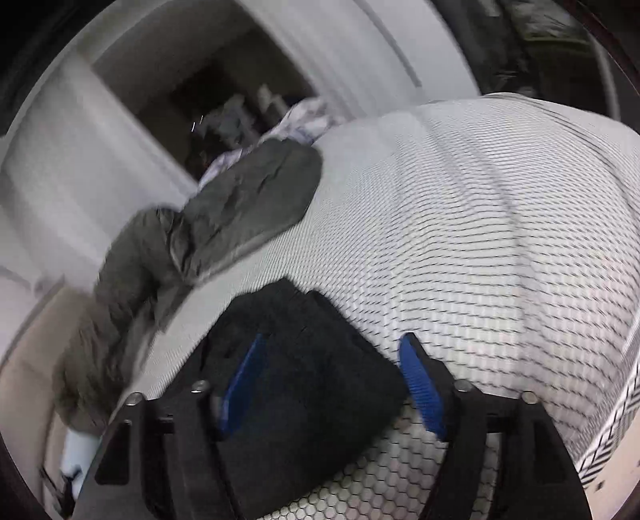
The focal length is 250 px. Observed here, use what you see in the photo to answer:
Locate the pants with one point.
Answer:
[304,360]

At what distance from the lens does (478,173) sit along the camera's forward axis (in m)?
0.278

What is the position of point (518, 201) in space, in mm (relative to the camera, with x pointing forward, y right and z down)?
(214, 218, -85)

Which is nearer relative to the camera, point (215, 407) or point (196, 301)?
point (215, 407)

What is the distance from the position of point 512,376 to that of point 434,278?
5.07 inches

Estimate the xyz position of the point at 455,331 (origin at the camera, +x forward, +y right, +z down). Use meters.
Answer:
(0.191, 0.110, 0.048)

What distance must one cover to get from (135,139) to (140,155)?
5.74 inches

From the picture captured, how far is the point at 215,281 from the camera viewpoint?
2.006 feet

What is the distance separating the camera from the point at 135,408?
5.6cm

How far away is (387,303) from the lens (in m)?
0.258

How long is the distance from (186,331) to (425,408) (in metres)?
0.626

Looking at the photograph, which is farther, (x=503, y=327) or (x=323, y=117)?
(x=323, y=117)

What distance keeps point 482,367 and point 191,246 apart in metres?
0.827

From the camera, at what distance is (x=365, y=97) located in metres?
1.590

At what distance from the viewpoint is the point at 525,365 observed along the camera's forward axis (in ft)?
0.439

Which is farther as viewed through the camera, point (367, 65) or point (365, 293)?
point (367, 65)

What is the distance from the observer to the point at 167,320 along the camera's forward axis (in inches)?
25.61

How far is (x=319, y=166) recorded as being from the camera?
662 millimetres
